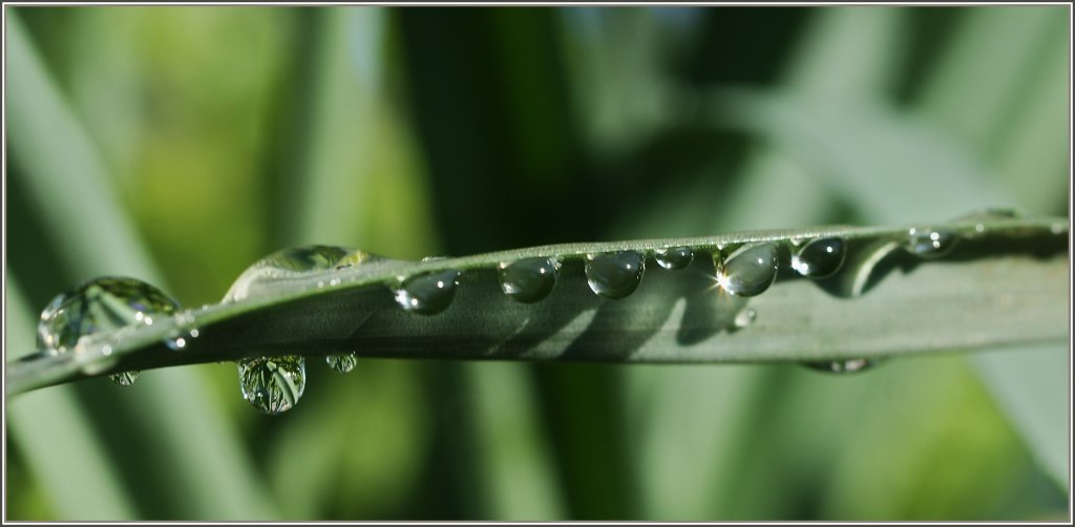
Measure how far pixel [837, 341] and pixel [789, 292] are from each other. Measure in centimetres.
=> 0.3 cm.
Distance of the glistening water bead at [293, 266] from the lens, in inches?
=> 1.9 in.
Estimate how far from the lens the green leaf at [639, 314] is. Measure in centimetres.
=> 5.2 cm.
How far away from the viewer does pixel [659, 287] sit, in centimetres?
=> 5.3 cm.
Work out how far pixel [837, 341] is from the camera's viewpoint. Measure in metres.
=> 0.055 m.
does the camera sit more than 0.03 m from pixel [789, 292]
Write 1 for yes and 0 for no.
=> 1
